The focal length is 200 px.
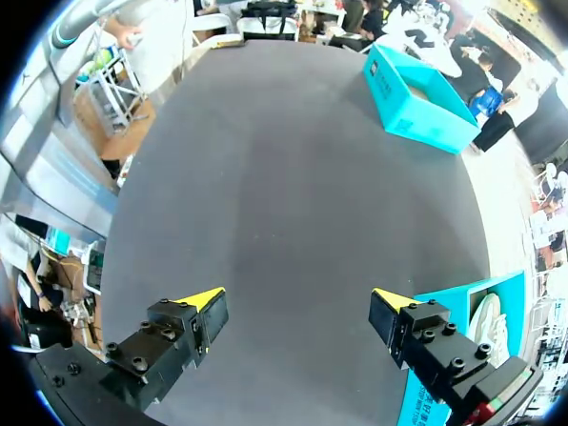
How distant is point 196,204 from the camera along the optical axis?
355 millimetres

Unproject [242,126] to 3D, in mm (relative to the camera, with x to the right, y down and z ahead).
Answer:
(-99, -202, 433)

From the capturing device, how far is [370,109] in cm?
49.0

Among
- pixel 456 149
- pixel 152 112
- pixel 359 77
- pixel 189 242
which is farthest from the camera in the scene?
pixel 152 112

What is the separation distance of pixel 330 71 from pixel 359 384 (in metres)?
0.871

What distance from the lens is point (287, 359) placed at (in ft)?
0.860

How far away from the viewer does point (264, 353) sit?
0.871 ft

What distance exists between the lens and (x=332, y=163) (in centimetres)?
40.3

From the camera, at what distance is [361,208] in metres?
0.368

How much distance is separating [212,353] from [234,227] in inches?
8.86

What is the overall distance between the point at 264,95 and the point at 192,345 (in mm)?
561

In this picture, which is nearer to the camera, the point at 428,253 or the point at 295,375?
the point at 295,375

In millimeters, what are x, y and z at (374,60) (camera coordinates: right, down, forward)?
(287, -517, 478)

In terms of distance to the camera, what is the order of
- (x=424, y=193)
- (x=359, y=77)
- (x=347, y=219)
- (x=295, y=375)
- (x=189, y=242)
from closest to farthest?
1. (x=295, y=375)
2. (x=189, y=242)
3. (x=347, y=219)
4. (x=424, y=193)
5. (x=359, y=77)

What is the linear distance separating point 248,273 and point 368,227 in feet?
0.763

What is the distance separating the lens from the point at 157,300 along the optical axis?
0.284 meters

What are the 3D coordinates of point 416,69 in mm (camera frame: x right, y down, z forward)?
(506, -580, 505)

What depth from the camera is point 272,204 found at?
0.362 metres

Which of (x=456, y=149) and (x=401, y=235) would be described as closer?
(x=401, y=235)

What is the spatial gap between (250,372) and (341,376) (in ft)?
0.512

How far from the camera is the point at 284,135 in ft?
1.394

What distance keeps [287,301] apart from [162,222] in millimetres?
273

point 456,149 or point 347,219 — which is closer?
point 347,219
